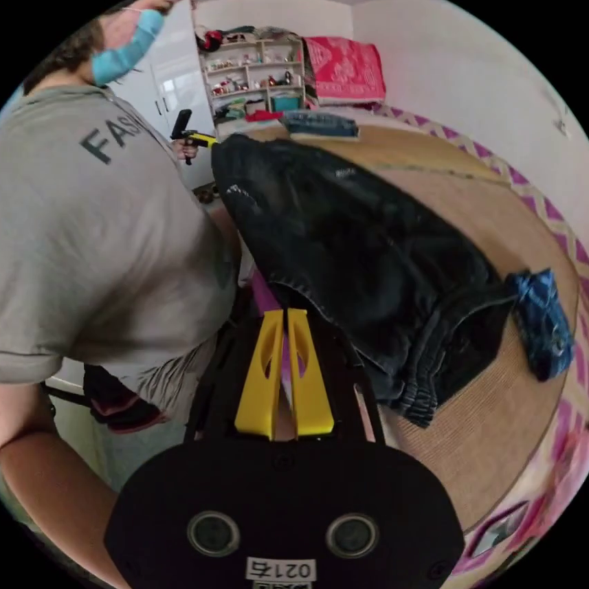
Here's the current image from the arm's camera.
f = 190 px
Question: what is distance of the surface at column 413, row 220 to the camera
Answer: Approximately 21.0 in.

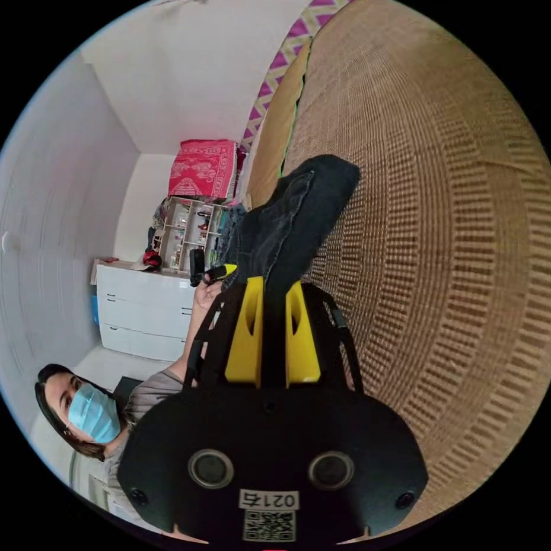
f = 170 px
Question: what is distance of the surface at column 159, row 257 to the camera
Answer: Approximately 135.7 in.

